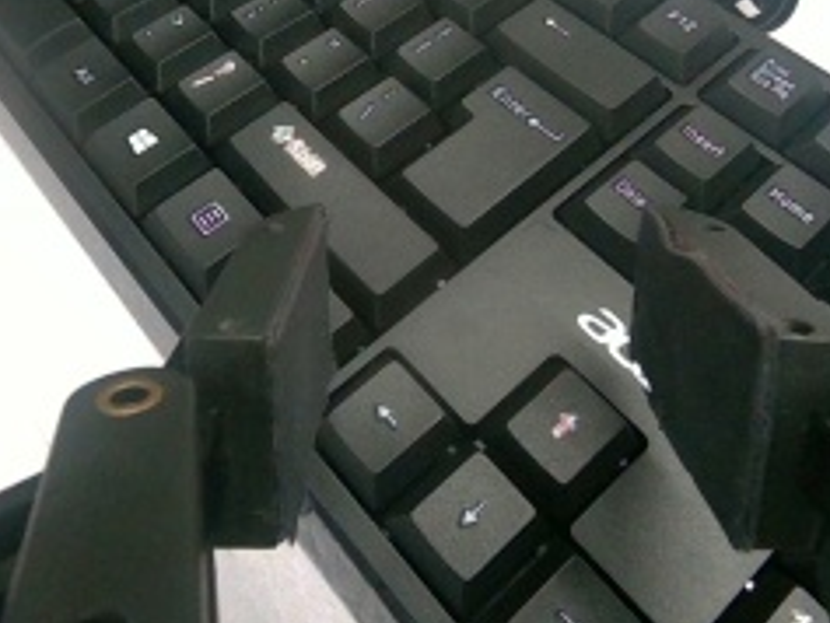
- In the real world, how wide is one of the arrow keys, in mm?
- 16 mm.
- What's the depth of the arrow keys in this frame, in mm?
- 109 mm.
